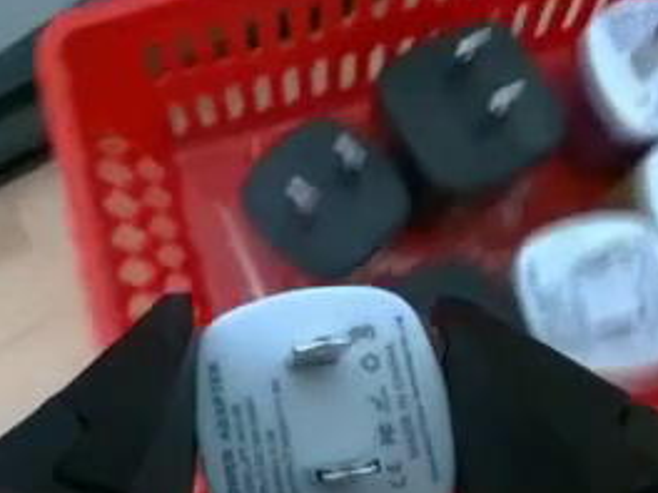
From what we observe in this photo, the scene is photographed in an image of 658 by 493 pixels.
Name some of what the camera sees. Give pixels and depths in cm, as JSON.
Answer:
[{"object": "small white plug adapter", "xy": [327, 422], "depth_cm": 9.6}]

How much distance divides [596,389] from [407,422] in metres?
0.02

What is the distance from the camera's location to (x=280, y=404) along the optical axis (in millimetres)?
96

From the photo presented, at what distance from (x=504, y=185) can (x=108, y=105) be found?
0.268 feet

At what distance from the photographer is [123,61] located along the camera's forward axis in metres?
0.16

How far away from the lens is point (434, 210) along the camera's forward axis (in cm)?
17.1

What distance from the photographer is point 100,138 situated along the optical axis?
0.15 m

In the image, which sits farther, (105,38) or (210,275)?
(210,275)

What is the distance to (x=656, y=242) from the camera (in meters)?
0.16

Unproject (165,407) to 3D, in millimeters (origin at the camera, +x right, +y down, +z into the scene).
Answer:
(-15, 15, 75)

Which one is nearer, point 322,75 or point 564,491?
point 564,491

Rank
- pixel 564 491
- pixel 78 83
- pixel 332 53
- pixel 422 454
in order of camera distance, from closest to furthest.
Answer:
pixel 564 491
pixel 422 454
pixel 78 83
pixel 332 53

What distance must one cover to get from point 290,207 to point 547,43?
8.2cm

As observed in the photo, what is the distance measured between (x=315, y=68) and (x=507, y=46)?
44mm

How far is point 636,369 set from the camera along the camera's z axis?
0.512ft

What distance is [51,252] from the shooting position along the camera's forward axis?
0.638 feet

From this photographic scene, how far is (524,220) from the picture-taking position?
0.634 ft

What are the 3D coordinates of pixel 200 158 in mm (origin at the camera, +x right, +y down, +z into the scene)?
(-32, -22, 198)
